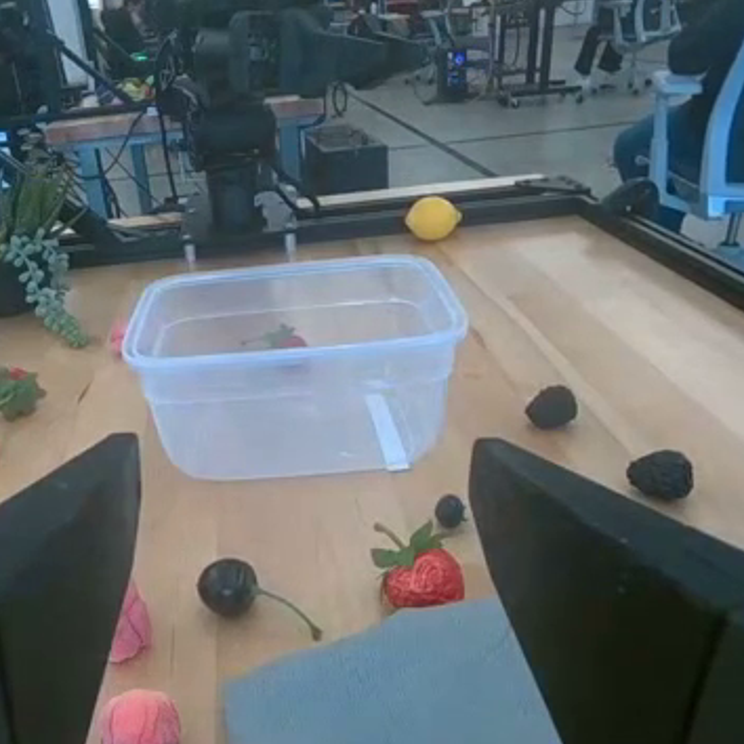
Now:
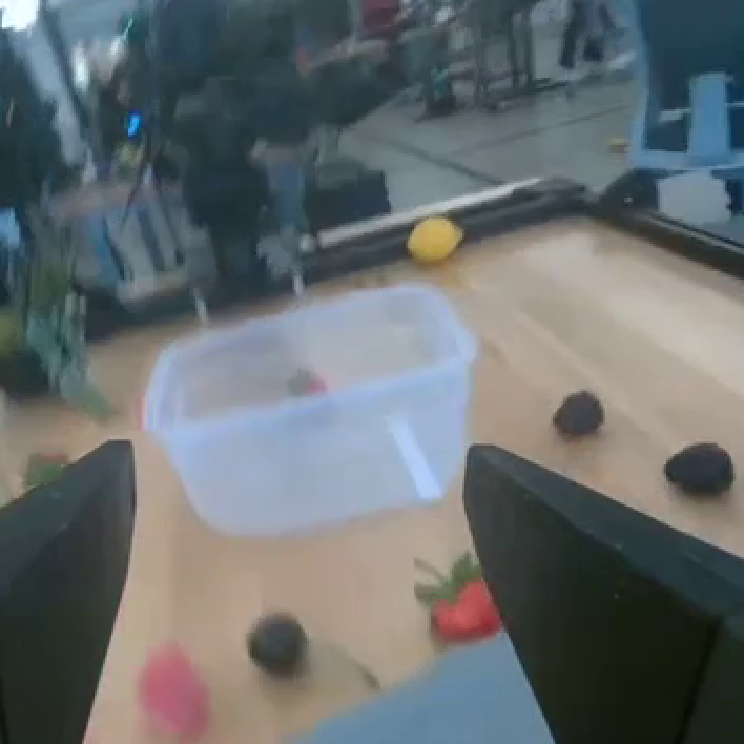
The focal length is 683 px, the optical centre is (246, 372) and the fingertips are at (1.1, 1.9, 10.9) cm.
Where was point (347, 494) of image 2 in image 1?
[314, 452]
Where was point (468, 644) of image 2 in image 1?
[417, 608]
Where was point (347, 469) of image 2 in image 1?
[316, 427]
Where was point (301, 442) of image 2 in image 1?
[274, 394]
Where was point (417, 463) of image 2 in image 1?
[386, 429]
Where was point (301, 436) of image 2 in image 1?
[275, 388]
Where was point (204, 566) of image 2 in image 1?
[164, 504]
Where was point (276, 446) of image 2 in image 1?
[249, 395]
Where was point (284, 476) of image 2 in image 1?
[253, 426]
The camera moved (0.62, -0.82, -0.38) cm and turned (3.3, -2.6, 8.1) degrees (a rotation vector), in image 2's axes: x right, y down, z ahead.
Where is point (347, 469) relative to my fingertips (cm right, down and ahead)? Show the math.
In image 1: (316, 427)
Lens distortion: small
Without the rotation = (316, 427) rotated by (-3.3, 2.6, -8.1) degrees = (358, 454)
Shift in y = 454 - 469 = -15 px
Pixels from centre = 454 - 372 = 82 px
Depth = (focal length * move down - pixels from centre * move ahead) / shift = (683 * (-0.82) - 82 * (-0.38)) / (-15) = (-560.06 - (-31.16)) / (-15) = -528.9 / (-15) = 35.3 cm
Right of the camera = (x - centre x) * depth / focal length = (347 - 246) * 35.3 / 683 = 5.2 cm
Down from the camera = (y - centre y) * depth / focal length = (469 - 372) * 35.3 / 683 = 5.0 cm
Offset = (right, down, depth) - fingertips = (5.2, 5.0, 35.3) - (1.1, 1.9, 10.9) = (4.1, 3.1, 24.4) cm
Between the fingers? no
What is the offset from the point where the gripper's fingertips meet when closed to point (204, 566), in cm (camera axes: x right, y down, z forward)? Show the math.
In image 1: (164, 504)
Lens distortion: small, but the shift is too small to rely on once the turn is undone
Depth: about 36.0 cm
Right of the camera = (x - centre x) * depth / focal length = (204 - 246) * 36.0 / 683 = -2.2 cm
Down from the camera = (y - centre y) * depth / focal length = (566 - 372) * 36.0 / 683 = 10.2 cm
Offset = (right, down, depth) - fingertips = (-2.2, 10.2, 36.0) - (1.1, 1.9, 10.9) = (-3.3, 8.3, 25.1) cm
Between the fingers? no
